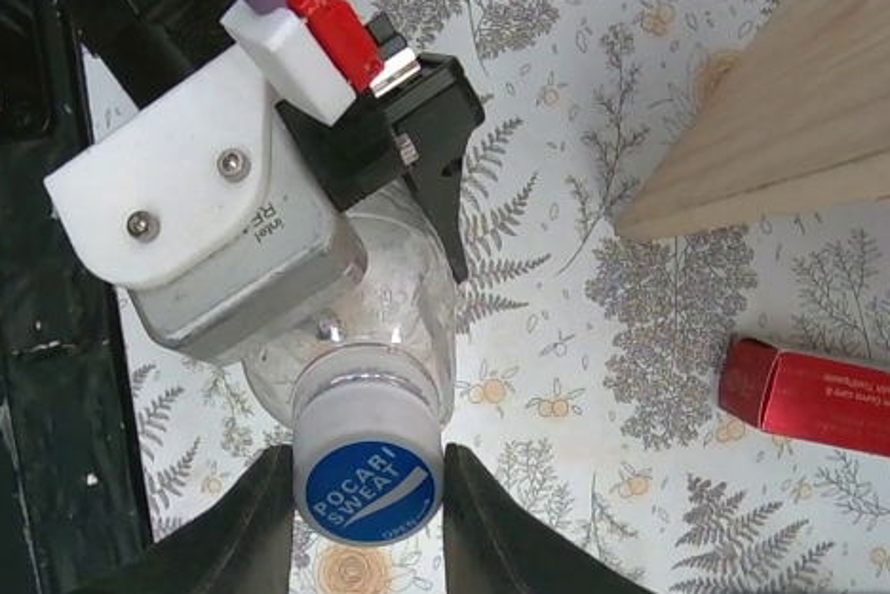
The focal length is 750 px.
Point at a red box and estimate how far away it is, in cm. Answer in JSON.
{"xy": [792, 395], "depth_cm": 35.2}
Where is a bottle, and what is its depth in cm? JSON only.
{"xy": [358, 377], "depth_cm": 14.8}
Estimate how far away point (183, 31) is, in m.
0.187
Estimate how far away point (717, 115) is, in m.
0.342
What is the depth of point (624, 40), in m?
0.384
